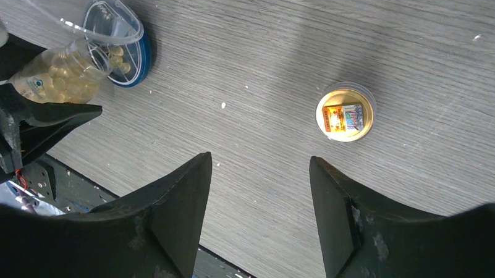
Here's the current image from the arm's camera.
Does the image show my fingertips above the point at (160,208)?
Yes

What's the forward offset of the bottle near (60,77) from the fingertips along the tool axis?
8.5 centimetres

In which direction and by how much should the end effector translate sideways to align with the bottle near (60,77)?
Left: 16.0 centimetres

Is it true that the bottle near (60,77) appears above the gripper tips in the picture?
Yes

